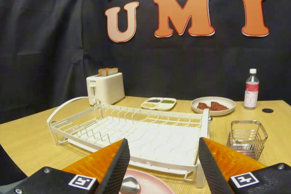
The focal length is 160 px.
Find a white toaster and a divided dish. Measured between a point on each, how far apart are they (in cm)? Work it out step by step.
White toaster: pixel (105, 87), depth ≈ 67.3 cm
Divided dish: pixel (158, 103), depth ≈ 71.8 cm
Gap in the image plane ≈ 24.9 cm
Depth gap = 71.8 − 67.3 = 4.5 cm
Straight-line distance = √(gap in the image plane² + depth gap²) = √(24.9² + 4.5²) = 25.3 cm
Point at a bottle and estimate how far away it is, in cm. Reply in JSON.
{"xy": [252, 88], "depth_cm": 56.8}
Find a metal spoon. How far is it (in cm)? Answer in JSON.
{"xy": [128, 193], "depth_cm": 19.3}
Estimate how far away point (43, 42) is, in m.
0.833
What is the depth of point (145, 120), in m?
0.542
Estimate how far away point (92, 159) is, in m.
0.097
